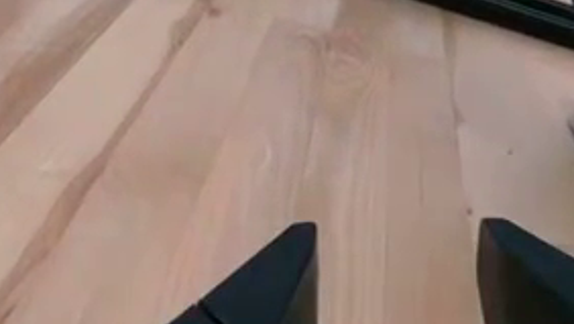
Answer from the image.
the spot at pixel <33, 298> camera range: 25.2 cm.
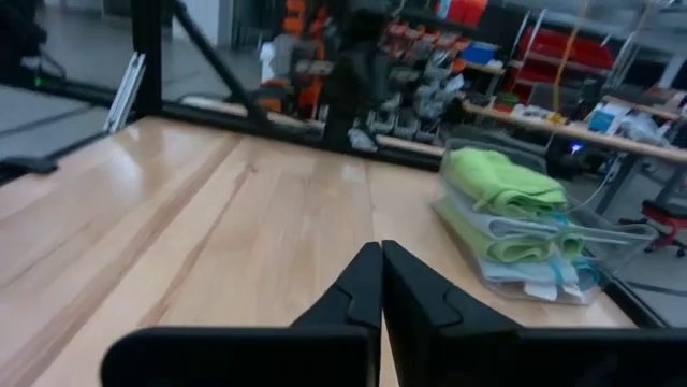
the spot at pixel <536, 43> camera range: 406.7 cm.
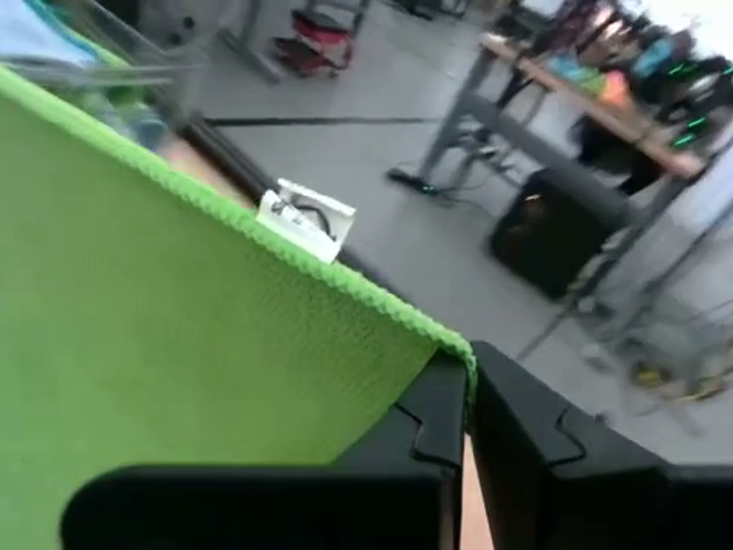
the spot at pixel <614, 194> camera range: 223.3 cm.
